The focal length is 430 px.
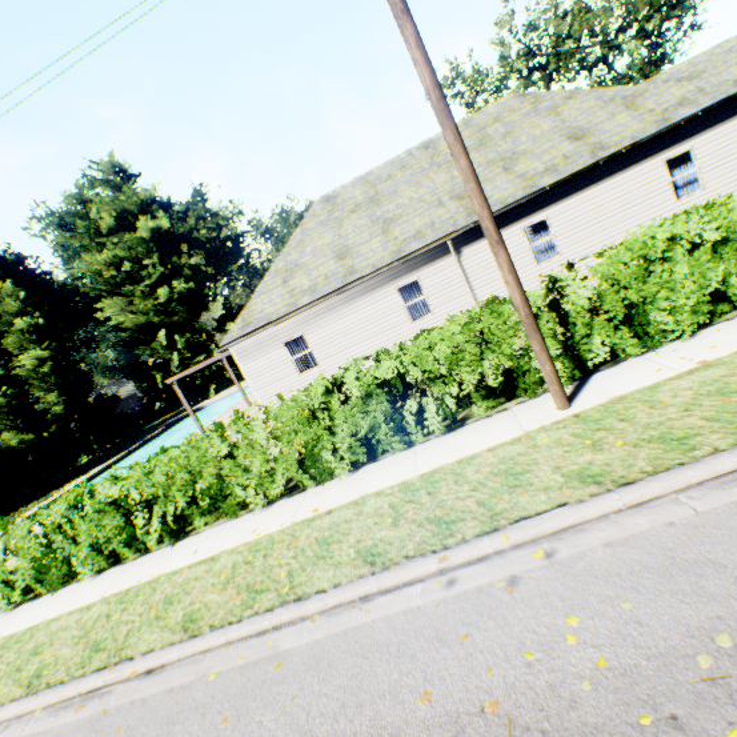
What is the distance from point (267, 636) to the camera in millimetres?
4902

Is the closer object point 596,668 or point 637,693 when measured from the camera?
point 637,693

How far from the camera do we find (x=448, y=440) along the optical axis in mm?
7257

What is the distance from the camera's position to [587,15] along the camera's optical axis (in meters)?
29.2

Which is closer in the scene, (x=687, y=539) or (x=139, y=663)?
(x=687, y=539)

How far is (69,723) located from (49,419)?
1567 inches

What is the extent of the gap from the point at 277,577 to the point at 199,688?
4.58ft

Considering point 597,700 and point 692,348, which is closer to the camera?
point 597,700

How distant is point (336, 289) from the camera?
16.2 metres

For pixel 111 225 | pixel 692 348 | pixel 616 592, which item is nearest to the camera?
pixel 616 592

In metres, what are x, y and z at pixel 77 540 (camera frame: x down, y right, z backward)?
(3.64, -6.16, -9.25)

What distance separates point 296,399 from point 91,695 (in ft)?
15.4

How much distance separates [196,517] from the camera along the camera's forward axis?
8693 mm

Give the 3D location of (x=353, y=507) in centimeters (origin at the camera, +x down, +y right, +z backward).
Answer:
(212, -22, -658)

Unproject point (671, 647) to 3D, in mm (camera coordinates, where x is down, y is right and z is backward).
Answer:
(1860, 2025, -2825)

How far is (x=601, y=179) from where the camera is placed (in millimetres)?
14512

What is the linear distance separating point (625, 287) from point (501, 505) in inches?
174

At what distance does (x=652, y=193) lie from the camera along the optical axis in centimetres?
1444

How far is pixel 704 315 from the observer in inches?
258

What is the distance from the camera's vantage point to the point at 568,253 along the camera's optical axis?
49.9 feet

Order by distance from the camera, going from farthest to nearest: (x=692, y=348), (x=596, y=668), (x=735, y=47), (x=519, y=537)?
(x=735, y=47)
(x=692, y=348)
(x=519, y=537)
(x=596, y=668)

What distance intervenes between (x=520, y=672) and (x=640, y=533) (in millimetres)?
1650

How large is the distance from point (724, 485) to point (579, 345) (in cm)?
329
